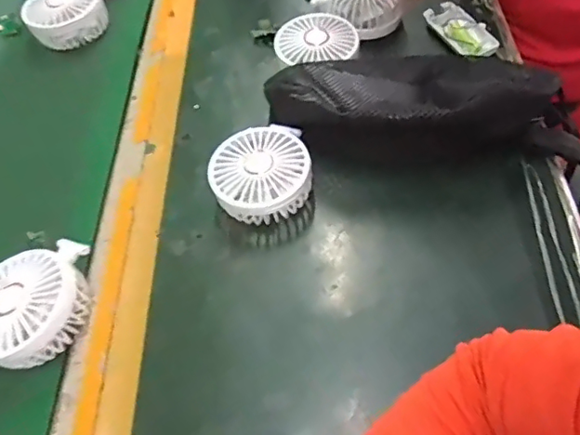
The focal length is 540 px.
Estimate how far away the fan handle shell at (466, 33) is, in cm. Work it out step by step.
Edges: (440, 4), (495, 54)
True size ≈ 8.6 cm
Apparent size = √((495 − 440)² + (54 − 4)²) = 74 px
Distance = focal length × true size ÷ apparent size = 540 × 8.6 ÷ 74 = 62.8 cm
